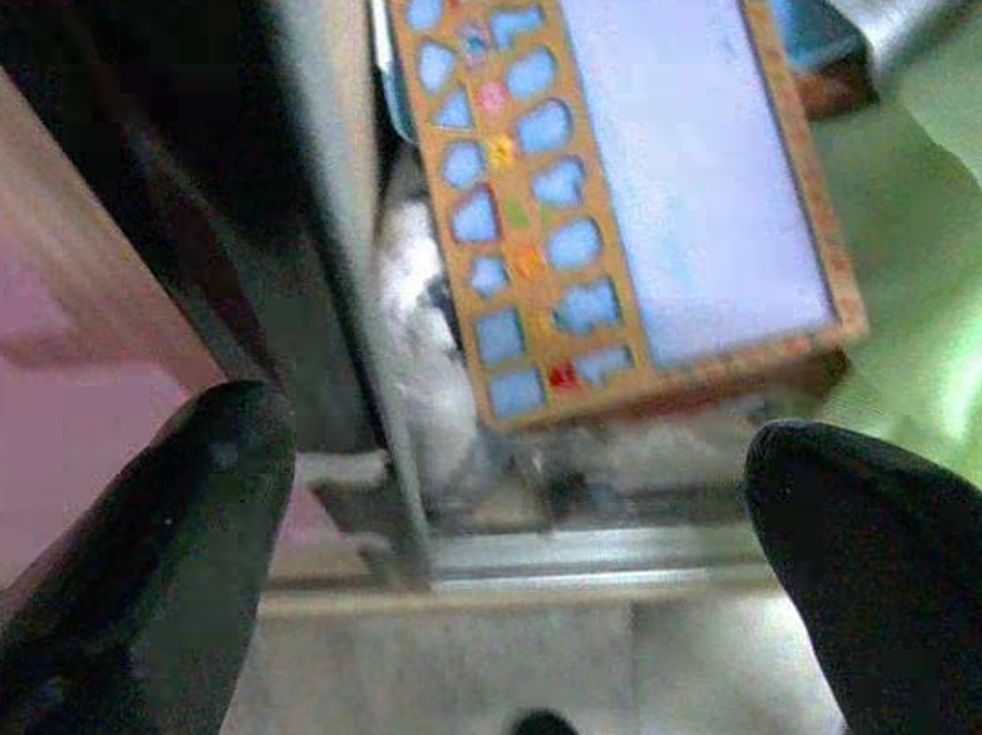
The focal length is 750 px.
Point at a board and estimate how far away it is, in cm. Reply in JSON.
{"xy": [619, 185], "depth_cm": 33.6}
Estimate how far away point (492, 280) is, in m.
0.353
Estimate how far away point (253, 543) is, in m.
0.087
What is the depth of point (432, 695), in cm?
59.3
